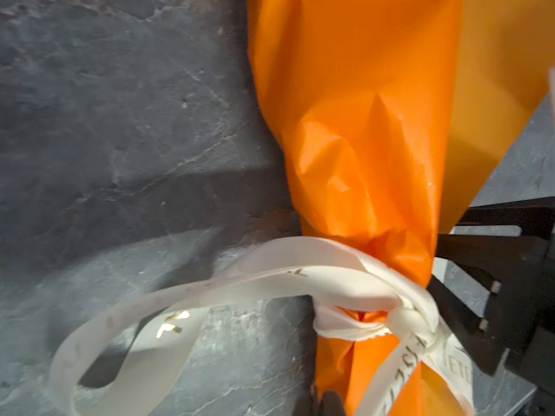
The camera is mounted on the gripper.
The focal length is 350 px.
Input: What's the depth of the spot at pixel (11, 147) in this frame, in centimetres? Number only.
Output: 13
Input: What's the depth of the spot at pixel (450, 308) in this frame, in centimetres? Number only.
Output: 18
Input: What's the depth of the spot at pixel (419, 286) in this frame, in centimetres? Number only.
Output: 14
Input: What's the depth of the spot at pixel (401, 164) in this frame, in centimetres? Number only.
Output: 13
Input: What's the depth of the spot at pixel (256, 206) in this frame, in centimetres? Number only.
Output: 18
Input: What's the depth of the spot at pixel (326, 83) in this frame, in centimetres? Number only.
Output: 13
